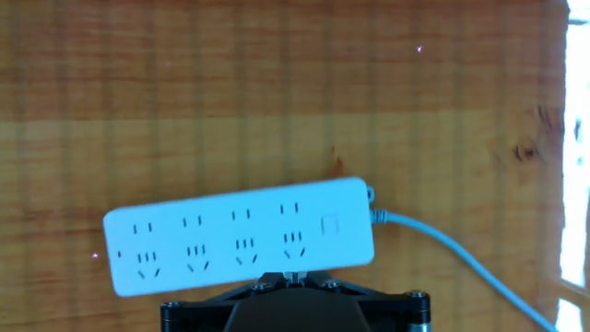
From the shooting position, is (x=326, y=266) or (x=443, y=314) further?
(x=443, y=314)

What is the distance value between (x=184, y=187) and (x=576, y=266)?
1.228 ft

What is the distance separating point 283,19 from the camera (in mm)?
372

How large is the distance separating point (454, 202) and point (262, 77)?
210 mm

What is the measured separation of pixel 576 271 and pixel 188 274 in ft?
1.178

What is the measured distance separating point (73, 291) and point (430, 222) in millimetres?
332

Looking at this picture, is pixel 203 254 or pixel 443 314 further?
pixel 443 314

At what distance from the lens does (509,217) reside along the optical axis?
0.389m

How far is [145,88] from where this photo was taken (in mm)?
372

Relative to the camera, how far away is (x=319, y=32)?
0.373 m

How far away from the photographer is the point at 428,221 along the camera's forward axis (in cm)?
38.7

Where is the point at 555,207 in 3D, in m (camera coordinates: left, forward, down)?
(-0.240, 0.390, 0.033)

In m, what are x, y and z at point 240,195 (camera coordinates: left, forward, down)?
(0.050, 0.353, 0.020)

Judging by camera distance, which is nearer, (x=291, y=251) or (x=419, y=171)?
(x=291, y=251)

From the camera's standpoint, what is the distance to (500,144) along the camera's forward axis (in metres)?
0.384

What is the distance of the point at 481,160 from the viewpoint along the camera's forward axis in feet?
1.263

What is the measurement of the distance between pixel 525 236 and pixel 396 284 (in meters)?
0.128

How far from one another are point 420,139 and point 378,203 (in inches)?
2.75

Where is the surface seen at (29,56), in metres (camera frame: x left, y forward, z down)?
(0.237, 0.366, -0.101)

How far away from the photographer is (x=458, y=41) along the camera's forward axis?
1.238 feet

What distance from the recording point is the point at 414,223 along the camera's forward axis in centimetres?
37.2
